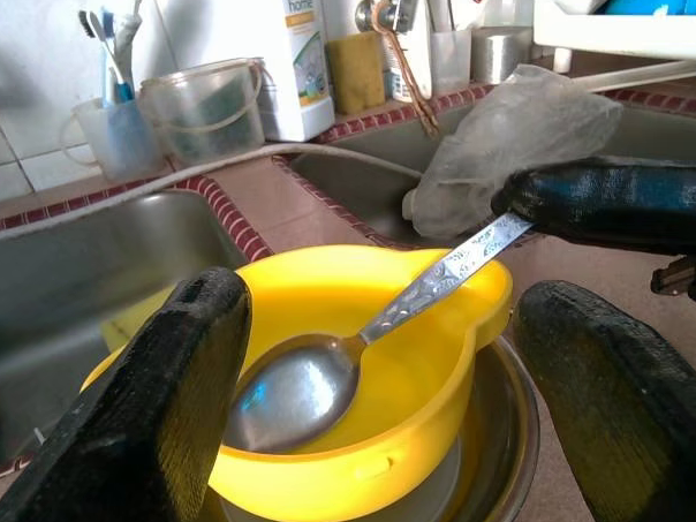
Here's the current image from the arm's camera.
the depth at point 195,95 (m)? 0.449 metres
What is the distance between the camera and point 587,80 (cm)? 57.0 centimetres
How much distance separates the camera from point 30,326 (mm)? 489 millimetres
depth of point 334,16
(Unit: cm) 58.4 centimetres
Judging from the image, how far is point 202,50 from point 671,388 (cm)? 58.1 centimetres
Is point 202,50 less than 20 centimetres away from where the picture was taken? no
